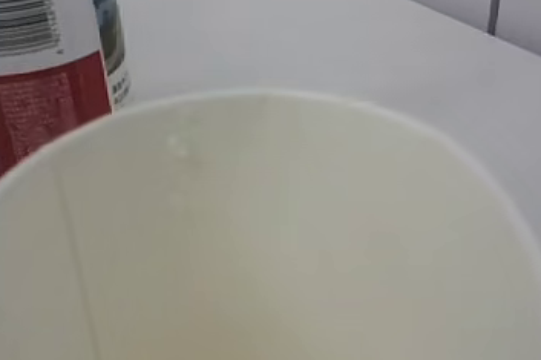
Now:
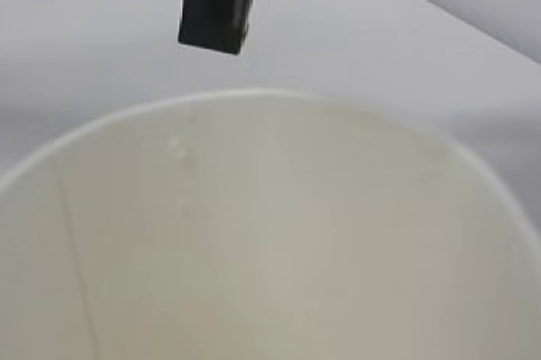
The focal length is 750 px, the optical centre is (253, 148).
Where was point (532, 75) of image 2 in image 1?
[375, 3]
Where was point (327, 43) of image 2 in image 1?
out of view
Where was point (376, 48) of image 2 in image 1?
out of view
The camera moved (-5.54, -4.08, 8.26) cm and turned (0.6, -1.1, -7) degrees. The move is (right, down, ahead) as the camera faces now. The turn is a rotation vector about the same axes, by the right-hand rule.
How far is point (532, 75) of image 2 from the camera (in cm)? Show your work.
In image 1: (375, 3)
Lens distortion: small
Corrected for the turn = (375, 3) rotated by (-0.6, 1.1, 7) degrees = (406, 27)
Shift in x = 406 - 532 = -126 px
Pixels from centre = 406 - 253 = 153 px
Depth = (focal length * move right - pixels from centre * move ahead) / shift = (750 * (-5.54) - 153 * 8.26) / (-126) = (-4155 - 1263.78) / (-126) = -5418.78 / (-126) = 43.0 cm
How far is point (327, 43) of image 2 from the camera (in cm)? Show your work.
In image 1: out of view, so can't triangulate
Depth by eye ≈ 47.4 cm
